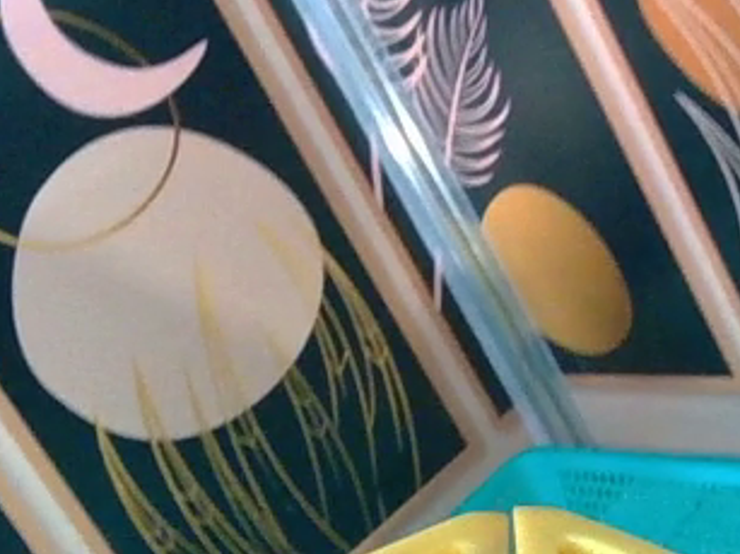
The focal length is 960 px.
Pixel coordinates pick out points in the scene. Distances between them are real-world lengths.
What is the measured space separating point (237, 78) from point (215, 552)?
0.397m

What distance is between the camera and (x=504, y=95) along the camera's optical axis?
78.3 cm

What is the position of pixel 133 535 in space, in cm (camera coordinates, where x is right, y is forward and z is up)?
(-18.0, 77.8, -19.9)

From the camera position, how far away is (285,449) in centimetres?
84.2

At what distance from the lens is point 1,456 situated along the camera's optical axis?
736mm

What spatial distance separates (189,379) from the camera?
2.646 feet

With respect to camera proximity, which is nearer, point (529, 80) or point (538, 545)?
point (538, 545)

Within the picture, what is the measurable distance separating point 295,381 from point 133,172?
22.4 centimetres

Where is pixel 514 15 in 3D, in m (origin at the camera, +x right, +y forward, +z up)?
(0.113, 0.724, 0.204)

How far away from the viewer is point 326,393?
2.834ft

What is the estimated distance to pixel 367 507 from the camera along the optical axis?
34.53 inches

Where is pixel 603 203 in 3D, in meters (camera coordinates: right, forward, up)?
(0.192, 0.763, 0.060)

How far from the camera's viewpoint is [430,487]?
91.0cm

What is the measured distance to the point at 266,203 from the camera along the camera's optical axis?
84.7 cm

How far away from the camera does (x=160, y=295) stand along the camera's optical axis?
2.618ft

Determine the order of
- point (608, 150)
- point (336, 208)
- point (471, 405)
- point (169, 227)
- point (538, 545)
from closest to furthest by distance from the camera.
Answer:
point (538, 545) < point (608, 150) < point (169, 227) < point (336, 208) < point (471, 405)

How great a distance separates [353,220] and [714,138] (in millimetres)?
357

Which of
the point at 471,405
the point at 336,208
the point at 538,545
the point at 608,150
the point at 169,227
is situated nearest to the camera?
the point at 538,545

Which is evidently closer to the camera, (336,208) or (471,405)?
(336,208)

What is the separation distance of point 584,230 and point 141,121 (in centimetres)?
37.9

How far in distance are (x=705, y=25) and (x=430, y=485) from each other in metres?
0.505

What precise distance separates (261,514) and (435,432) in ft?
0.596

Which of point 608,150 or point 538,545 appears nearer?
point 538,545
